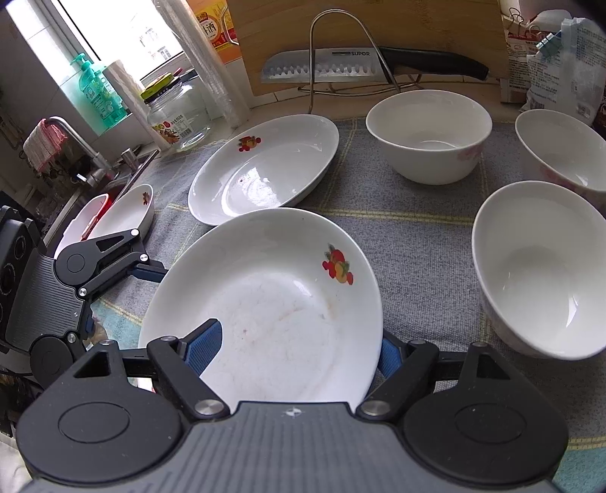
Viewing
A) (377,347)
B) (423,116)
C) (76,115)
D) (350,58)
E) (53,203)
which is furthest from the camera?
(53,203)

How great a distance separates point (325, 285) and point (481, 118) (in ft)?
0.648

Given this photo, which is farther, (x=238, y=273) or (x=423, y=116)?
(x=423, y=116)

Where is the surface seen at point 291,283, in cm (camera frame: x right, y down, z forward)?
(-0.1, 1.5, 18.4)

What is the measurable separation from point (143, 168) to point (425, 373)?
0.656 meters

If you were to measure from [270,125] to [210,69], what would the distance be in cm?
17.6

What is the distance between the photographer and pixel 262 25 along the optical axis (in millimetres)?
288

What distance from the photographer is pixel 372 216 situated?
0.232 metres

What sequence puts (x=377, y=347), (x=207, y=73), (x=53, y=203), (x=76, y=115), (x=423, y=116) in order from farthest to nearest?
(x=53, y=203) → (x=76, y=115) → (x=207, y=73) → (x=423, y=116) → (x=377, y=347)

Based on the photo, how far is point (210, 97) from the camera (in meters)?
0.501

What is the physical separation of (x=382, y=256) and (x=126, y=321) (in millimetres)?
281

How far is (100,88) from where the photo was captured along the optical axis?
1.860 ft

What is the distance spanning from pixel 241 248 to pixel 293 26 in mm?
308

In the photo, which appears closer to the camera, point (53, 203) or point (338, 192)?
point (338, 192)

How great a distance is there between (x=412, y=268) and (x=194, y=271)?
0.520ft

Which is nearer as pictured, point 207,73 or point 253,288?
point 253,288

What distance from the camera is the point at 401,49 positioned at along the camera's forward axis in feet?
0.766

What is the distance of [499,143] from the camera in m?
0.218

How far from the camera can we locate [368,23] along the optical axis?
23.6 centimetres

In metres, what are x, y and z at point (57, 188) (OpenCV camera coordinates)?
(-0.980, -0.299, 0.837)

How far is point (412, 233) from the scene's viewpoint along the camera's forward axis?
20.8 cm

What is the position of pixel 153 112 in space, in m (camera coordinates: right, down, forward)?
(-0.265, -0.281, 0.435)

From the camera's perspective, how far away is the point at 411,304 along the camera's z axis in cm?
17.7
